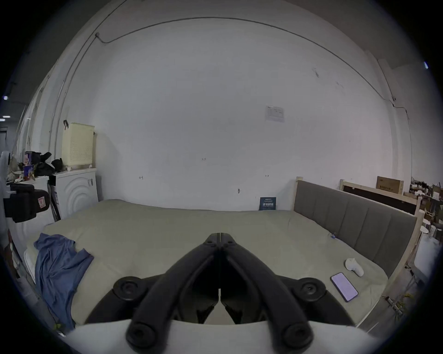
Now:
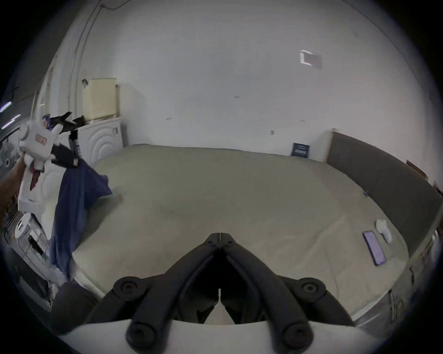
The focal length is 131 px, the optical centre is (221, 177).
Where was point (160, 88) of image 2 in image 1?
[134, 145]
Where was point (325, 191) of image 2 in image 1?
[289, 246]
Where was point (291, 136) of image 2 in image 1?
[257, 191]
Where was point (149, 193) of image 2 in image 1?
[127, 263]
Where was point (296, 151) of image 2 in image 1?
[263, 204]
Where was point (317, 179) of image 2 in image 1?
[283, 234]
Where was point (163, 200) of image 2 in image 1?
[139, 271]
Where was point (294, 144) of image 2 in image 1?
[261, 199]
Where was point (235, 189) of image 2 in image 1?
hidden
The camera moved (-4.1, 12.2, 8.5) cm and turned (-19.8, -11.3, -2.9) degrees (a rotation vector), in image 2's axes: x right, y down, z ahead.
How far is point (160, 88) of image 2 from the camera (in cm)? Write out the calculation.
Match in image 1: (134, 145)
Lens distortion: too large to triangulate
Depth by eye ≈ 99.7 cm
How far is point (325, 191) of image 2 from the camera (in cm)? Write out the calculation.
Match in image 1: (289, 246)
Lens distortion: too large to triangulate
Depth by eye ≈ 52.4 cm
